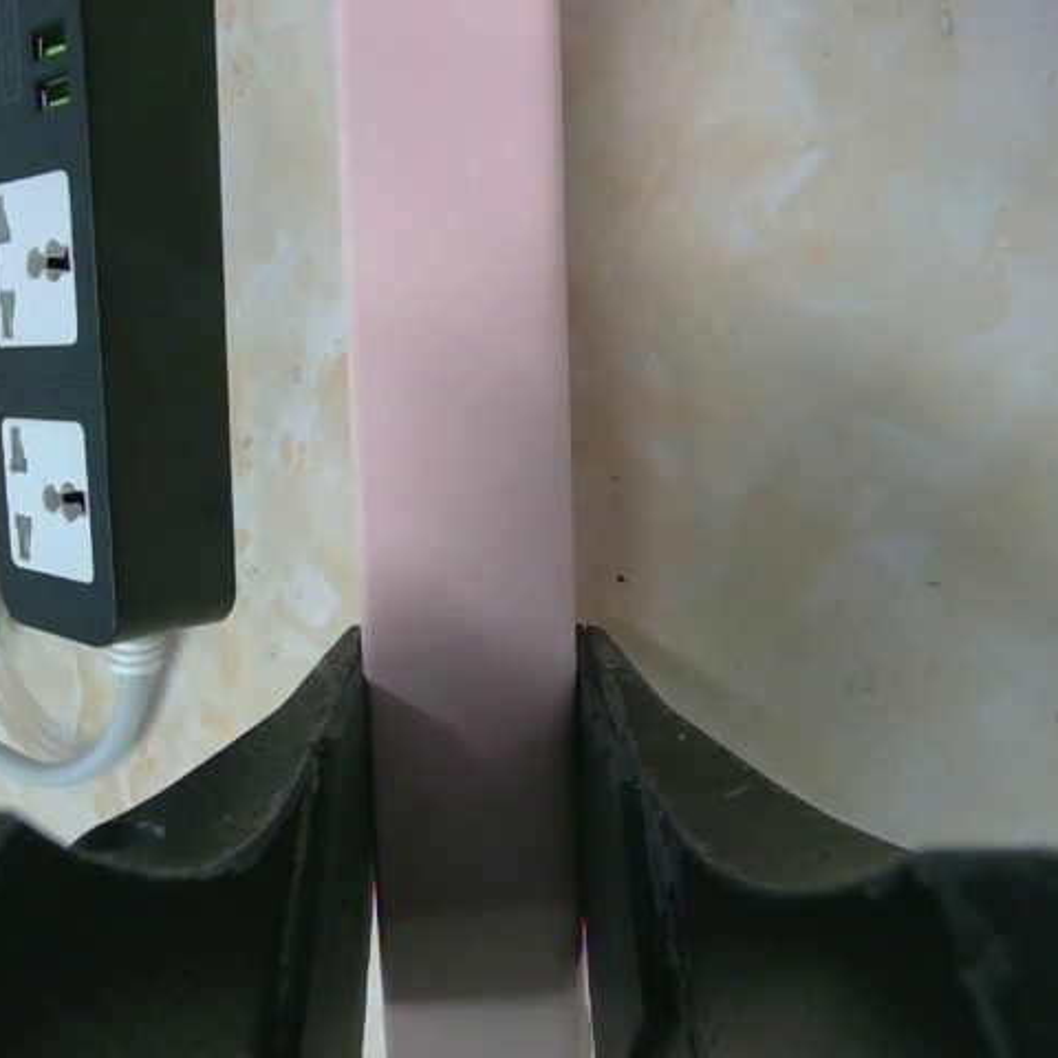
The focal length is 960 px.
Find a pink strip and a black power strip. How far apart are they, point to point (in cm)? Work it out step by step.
Pink strip: pixel (448, 65), depth ≈ 11.5 cm
Black power strip: pixel (84, 76), depth ≈ 17.8 cm
Gap in the image plane ≈ 7.6 cm
Depth gap = 17.8 - 11.5 = 6.3 cm
Distance = √(gap in the image plane² + depth gap²) = √(7.6² + 6.3²) = 9.9 cm
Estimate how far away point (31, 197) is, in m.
0.193
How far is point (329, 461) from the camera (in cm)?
19.5
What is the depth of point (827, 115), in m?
0.128
